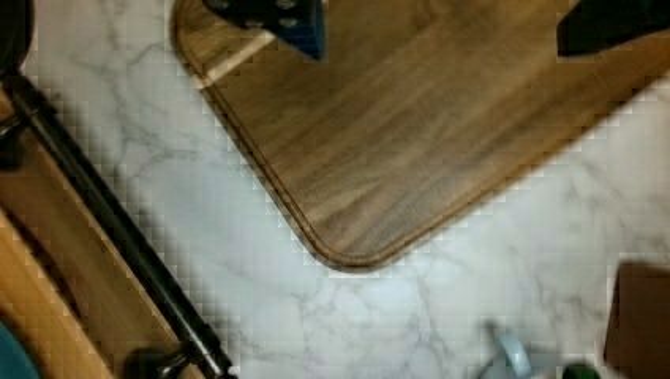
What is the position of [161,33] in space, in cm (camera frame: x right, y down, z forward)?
(-16.8, -14.0, 45.6)

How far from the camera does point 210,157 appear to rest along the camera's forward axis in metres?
0.453

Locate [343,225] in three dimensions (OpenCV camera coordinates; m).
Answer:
(0.001, 0.036, 0.425)

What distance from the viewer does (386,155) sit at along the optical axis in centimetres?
42.4

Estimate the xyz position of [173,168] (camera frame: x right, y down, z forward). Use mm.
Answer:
(-158, -15, 455)

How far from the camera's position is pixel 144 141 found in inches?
18.03

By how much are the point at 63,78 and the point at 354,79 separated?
27.7 cm

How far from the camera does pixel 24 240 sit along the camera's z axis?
332 mm

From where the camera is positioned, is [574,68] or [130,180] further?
[130,180]

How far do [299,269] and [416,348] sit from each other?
0.125 metres

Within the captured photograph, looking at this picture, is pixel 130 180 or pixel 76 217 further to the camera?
pixel 130 180

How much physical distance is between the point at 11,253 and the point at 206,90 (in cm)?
20.0

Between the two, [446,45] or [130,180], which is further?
[130,180]

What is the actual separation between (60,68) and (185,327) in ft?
0.935

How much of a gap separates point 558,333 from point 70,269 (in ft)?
1.320

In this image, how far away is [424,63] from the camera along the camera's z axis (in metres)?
0.425

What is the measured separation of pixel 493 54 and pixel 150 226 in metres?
0.345

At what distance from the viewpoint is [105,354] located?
1.109 ft

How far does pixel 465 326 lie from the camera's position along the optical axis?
43.0 centimetres

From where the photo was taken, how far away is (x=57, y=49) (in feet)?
1.524

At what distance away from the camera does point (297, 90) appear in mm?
434
